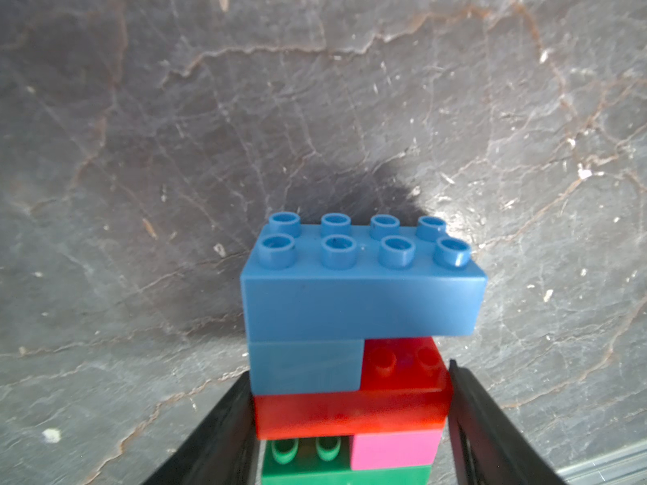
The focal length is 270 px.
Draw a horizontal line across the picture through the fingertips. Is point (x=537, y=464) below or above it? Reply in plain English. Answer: Point (x=537, y=464) appears below the fingertips in the picture.
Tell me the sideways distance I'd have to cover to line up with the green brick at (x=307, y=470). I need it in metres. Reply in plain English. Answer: It comes to 0.014 metres to the left.
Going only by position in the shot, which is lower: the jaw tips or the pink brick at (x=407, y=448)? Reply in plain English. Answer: In the shot, the pink brick at (x=407, y=448) appears lower than the jaw tips.
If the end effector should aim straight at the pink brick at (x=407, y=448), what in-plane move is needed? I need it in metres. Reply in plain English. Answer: Move the gripper 0.019 metres to the right and 0.011 metres down.
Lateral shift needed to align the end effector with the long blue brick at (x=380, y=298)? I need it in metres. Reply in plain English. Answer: About 0.007 metres to the right, I think.
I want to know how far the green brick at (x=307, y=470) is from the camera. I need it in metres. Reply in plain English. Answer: Roughly 0.087 metres from the viewpoint.
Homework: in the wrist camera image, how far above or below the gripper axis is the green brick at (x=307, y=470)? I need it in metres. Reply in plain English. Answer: Estimate: 0.015 metres down.
